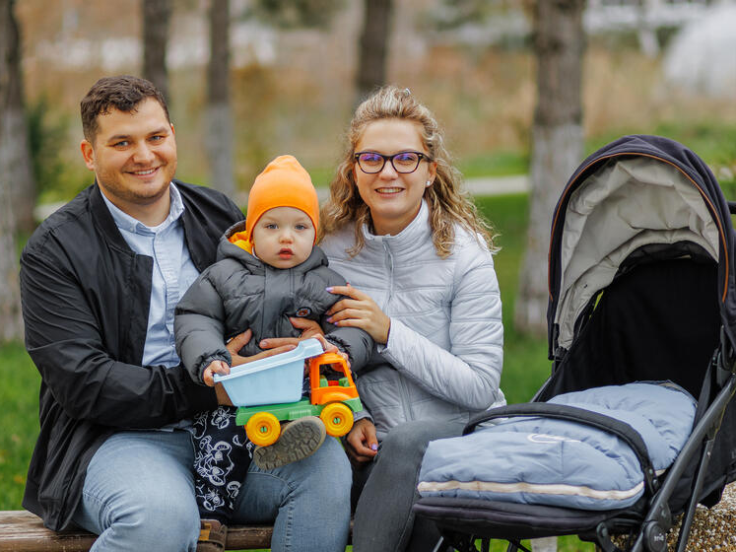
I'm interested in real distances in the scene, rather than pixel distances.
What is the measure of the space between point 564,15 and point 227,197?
405cm

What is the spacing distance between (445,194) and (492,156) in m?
19.5

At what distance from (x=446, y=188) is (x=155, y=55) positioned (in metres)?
7.22

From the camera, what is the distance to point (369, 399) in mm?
3342

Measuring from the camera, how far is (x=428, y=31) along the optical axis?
31.3 meters

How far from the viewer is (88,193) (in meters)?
3.24

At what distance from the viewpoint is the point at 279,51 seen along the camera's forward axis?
28.8m

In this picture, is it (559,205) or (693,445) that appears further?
(559,205)

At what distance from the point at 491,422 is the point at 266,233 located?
0.91m

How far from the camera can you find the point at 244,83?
16423 mm

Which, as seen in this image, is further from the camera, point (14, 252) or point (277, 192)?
point (14, 252)

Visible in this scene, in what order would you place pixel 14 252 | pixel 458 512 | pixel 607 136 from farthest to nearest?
pixel 607 136 → pixel 14 252 → pixel 458 512

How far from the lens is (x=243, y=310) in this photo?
119 inches

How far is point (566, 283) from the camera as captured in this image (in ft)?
11.1

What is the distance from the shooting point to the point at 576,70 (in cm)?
696

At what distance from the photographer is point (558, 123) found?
701 centimetres

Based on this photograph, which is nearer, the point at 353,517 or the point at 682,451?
the point at 682,451

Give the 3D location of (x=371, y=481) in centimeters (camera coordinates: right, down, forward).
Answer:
(1, 62, 297)

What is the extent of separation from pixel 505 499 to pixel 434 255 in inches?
43.4

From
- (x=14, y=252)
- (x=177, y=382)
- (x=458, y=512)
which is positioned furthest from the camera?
(x=14, y=252)

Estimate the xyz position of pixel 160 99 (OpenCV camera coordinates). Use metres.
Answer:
(-0.68, -0.58, 3.21)

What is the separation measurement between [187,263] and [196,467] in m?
0.70

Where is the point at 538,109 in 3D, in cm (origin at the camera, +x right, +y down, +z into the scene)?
(121, -118, 707)
